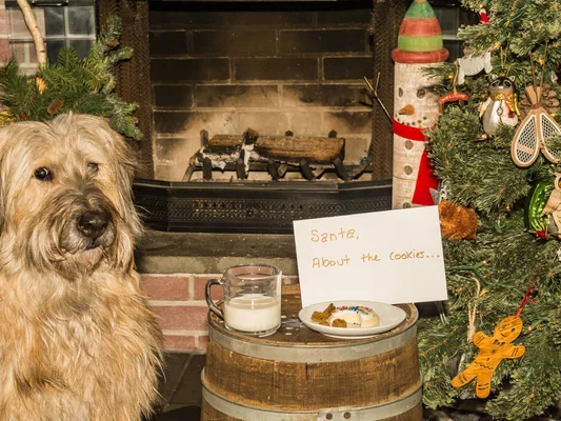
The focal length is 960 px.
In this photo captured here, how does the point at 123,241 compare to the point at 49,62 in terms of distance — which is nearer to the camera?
the point at 123,241

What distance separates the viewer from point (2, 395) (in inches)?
100

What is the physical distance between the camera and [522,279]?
2.81m

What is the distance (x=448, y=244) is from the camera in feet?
9.72

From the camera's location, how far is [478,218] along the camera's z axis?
9.64 ft

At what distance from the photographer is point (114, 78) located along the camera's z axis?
378 cm

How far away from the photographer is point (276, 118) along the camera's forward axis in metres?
4.30

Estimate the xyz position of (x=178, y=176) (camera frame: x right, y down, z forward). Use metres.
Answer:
(-0.47, -0.16, 4.44)

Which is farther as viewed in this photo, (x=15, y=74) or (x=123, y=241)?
(x=15, y=74)

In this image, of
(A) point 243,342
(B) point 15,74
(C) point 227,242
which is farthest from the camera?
(C) point 227,242

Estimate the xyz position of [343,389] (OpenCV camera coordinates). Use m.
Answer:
(0.15, 0.44, 2.33)

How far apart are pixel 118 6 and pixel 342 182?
1.18 m

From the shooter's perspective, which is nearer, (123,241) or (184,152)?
(123,241)

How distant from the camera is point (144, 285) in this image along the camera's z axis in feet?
13.1

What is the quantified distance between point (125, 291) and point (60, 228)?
0.34 metres

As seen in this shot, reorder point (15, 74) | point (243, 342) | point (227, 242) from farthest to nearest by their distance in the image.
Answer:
point (227, 242), point (15, 74), point (243, 342)

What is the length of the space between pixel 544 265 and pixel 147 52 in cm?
211

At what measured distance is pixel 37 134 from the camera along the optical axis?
265 centimetres

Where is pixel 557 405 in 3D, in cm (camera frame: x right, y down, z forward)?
(99, 70, 342)

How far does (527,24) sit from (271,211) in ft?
5.46

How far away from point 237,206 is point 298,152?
0.36m

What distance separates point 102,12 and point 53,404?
1.86 metres

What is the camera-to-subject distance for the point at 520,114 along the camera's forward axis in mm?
2737
